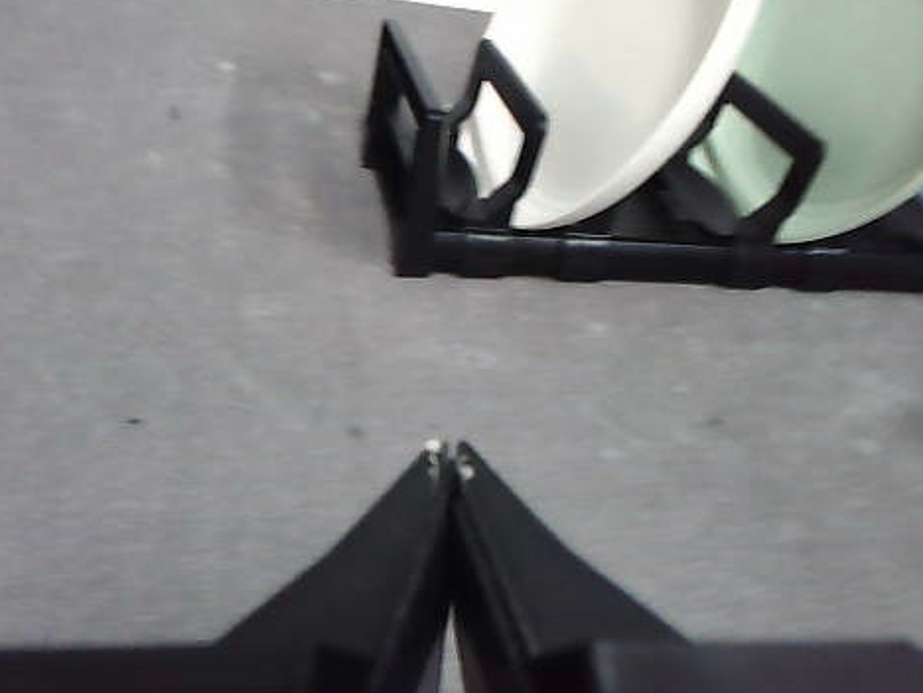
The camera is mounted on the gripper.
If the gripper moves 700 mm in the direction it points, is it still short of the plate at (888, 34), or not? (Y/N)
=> N
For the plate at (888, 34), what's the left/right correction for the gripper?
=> Laterally, the plate at (888, 34) lies away from the gripper tips by 231 mm right.
